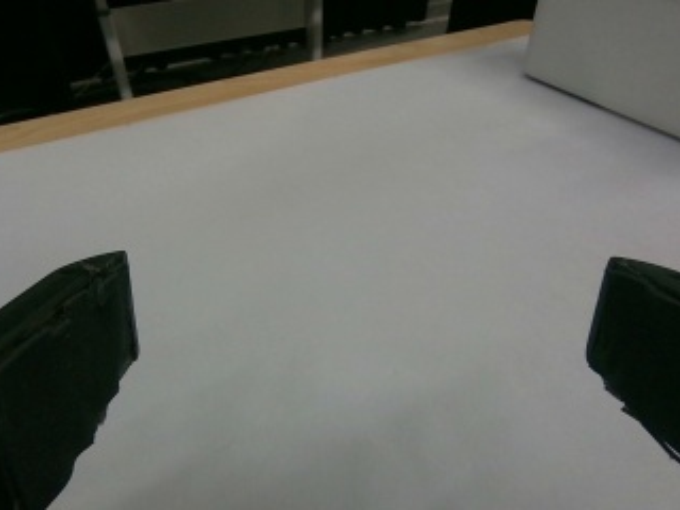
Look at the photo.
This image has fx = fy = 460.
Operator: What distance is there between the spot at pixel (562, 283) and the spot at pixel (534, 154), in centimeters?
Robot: 14.0 centimeters.
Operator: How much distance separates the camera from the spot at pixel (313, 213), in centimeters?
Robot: 28.6 centimeters.
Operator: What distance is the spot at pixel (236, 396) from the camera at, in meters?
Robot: 0.191 meters.
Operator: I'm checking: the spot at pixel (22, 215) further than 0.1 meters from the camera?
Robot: Yes.
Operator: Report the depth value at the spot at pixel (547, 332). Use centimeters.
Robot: 22.5 centimeters.
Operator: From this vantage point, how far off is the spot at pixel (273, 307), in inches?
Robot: 9.0 inches.
